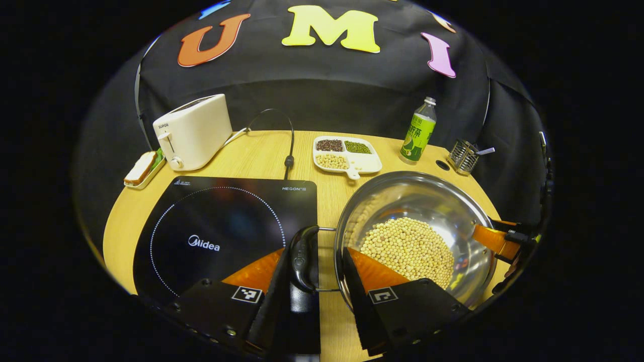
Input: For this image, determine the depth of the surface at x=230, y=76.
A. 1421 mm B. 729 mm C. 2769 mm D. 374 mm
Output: D
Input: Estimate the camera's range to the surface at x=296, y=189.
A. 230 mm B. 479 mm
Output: A
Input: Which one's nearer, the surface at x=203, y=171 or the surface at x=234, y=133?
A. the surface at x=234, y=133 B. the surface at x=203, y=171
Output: B
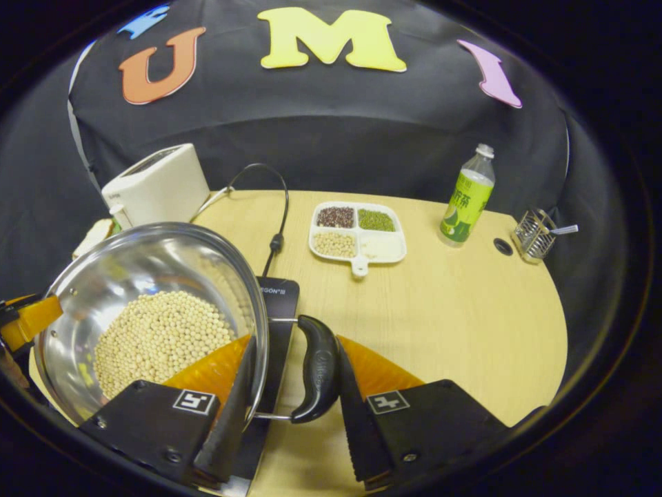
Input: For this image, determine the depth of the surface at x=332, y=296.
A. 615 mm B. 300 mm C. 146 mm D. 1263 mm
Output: B
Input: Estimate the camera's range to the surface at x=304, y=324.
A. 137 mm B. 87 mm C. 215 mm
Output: A
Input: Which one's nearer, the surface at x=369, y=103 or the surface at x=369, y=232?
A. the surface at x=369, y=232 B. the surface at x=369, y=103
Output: A
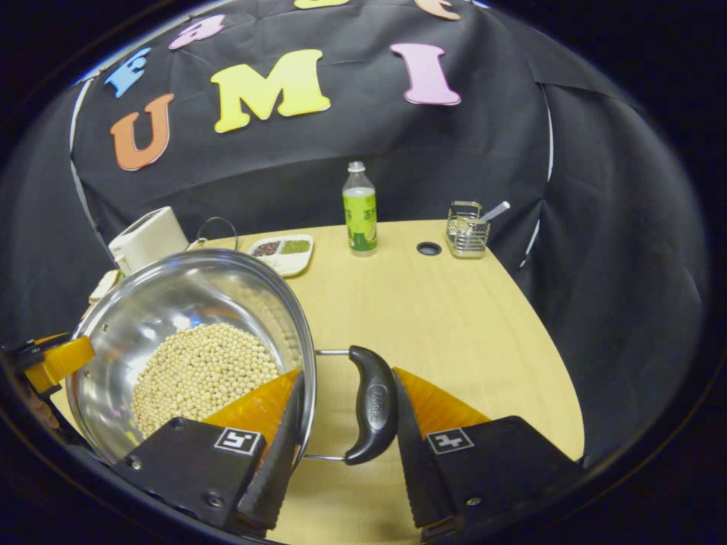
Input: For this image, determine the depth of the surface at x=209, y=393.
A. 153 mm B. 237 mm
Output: A
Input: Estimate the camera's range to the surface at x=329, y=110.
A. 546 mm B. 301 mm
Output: A
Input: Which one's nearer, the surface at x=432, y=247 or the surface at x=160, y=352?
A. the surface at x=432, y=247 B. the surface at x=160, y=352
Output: B
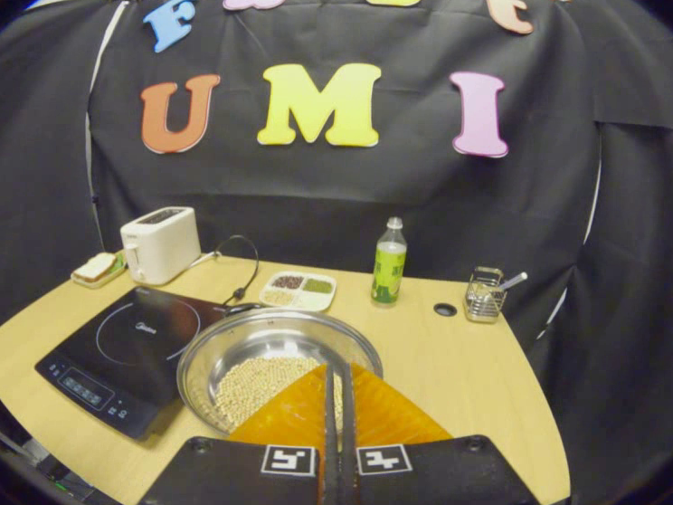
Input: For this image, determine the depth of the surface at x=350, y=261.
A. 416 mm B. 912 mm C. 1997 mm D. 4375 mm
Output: B
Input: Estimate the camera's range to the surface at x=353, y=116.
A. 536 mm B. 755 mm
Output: B
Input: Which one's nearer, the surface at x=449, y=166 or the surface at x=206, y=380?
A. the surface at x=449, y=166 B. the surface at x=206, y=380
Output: B
